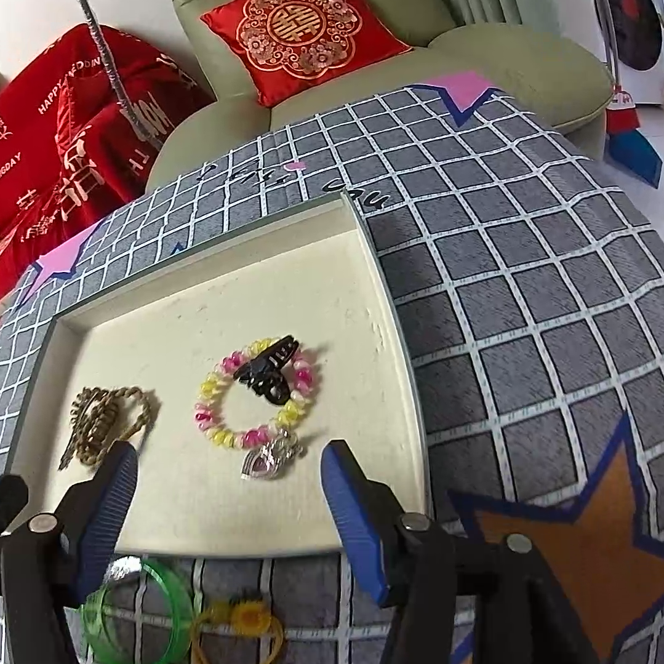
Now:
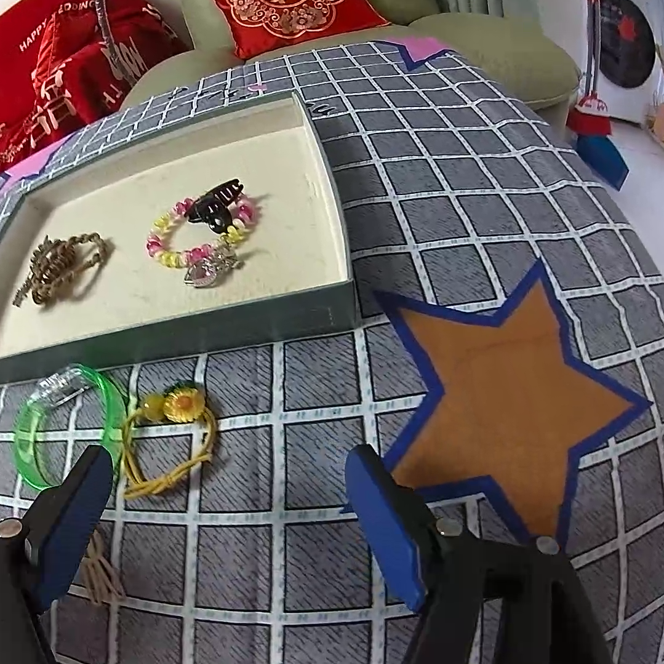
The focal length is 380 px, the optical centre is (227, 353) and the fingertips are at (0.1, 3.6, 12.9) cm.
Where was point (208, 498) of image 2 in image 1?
out of view
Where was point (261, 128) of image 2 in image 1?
[309, 236]
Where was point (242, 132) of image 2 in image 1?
[287, 242]
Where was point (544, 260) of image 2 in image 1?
[629, 411]
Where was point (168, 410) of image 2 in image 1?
[235, 622]
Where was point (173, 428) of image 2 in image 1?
[241, 630]
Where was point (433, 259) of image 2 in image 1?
[515, 437]
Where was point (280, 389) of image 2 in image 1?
[347, 605]
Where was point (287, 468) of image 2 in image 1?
out of view
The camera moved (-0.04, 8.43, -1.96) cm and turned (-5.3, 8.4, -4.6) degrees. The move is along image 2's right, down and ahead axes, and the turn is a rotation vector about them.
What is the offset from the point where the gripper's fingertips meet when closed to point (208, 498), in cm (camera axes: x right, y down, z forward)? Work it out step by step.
In image 1: out of view, so can't triangulate
Estimated depth ≈ 15.7 cm
Right of the camera ≈ -0.8 cm
Down from the camera ≈ 6.3 cm
From the fingertips = (right, down, depth) − fingertips = (-0.8, 6.3, 15.7) − (0.1, 3.6, 12.9) = (-0.9, 2.7, 2.8) cm
Between the fingers? no
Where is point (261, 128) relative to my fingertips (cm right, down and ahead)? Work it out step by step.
In image 1: (309, 236)
Lens distortion: too large to triangulate
Estimated depth ≈ 27.5 cm
Right of the camera ≈ 2.8 cm
Down from the camera ≈ -18.8 cm
From the fingertips = (right, down, depth) − fingertips = (2.8, -18.8, 27.5) − (0.1, 3.6, 12.9) = (2.7, -22.4, 14.6) cm
Between the fingers? no
